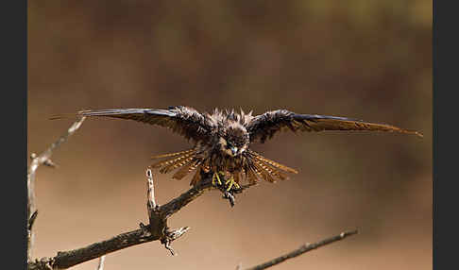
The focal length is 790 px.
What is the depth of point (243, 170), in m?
1.82
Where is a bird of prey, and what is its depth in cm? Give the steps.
Position in the image: (230, 140)
Endpoints: (80, 114), (420, 134)
Size in the image = sqrt((420 - 80)**2 + (134 - 114)**2) = 341 px
Physical size ~ 78.6 cm
Depth = focal length * physical size / size in the image = 790 * 78.6 / 341 = 182.1 cm
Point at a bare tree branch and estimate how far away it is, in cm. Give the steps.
Position in the image: (31, 181)
Endpoints: (27, 261), (82, 117)
Size in the image = sqrt((82 - 27)**2 + (261 - 117)**2) = 154 px
Physical size ~ 40.3 cm
Depth = focal length * physical size / size in the image = 790 * 40.3 / 154 = 206.7 cm
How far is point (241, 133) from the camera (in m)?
1.77
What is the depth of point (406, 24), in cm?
269.0
